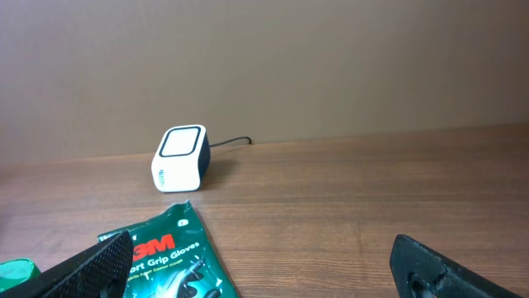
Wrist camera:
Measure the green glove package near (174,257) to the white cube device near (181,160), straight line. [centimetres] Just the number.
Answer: 19
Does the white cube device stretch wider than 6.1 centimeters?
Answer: yes
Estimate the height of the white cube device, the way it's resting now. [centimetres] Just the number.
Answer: 9
